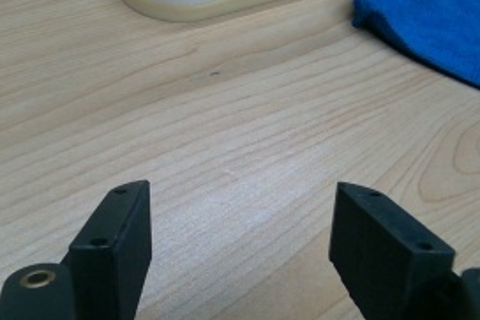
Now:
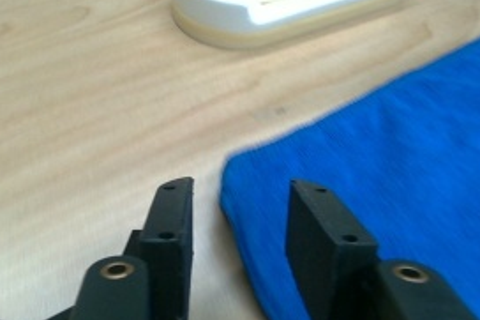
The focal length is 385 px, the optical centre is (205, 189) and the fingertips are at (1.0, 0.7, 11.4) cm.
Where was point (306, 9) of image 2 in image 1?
out of view
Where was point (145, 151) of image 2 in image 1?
[86, 107]
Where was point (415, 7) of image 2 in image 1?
out of view
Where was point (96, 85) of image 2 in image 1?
[41, 51]
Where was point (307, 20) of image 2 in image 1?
out of view
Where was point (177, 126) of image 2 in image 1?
[118, 86]
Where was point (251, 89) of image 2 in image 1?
[189, 55]
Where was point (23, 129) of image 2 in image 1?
out of view
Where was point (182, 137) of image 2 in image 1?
[122, 95]
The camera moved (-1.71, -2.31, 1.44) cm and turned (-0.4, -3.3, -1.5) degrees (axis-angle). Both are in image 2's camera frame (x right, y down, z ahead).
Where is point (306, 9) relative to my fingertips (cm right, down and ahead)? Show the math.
Same point in image 1: out of view, so can't triangulate
Estimated depth: about 20.4 cm
Right of the camera = (x - centre x) * depth / focal length = (306 - 205) * 20.4 / 385 = 5.4 cm
Down from the camera = (y - centre y) * depth / focal length = (9 - 189) * 20.4 / 385 = -9.5 cm
From the fingertips = (right, down, depth) - fingertips = (5.4, -9.5, 20.4) - (1.0, 0.7, 11.4) = (4.4, -10.2, 9.0) cm
Would closing now pinch that exact spot? no
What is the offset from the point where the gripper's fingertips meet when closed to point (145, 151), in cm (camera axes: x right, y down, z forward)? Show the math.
Same point in image 1: (86, 107)
Lens distortion: small
With the camera's turn undone = (86, 107) rotated by (0.4, 3.3, 1.5) degrees = (112, 103)
Parallax in y = 103 - 151 = -48 px
Pixels from centre = 103 - 189 = -86 px
Depth = (focal length * move down - pixels from centre * move ahead) / parallax = (385 * (-2.31) - (-86) * 1.44) / (-48) = (-889.35 - (-123.84)) / (-48) = -765.51 / (-48) = 15.9 cm
Right of the camera = (x - centre x) * depth / focal length = (145 - 205) * 15.9 / 385 = -2.5 cm
Down from the camera = (y - centre y) * depth / focal length = (151 - 189) * 15.9 / 385 = -1.6 cm
From the fingertips = (right, down, depth) - fingertips = (-2.5, -1.6, 15.9) - (1.0, 0.7, 11.4) = (-3.5, -2.3, 4.5) cm
Would closing now pinch that exact spot? no
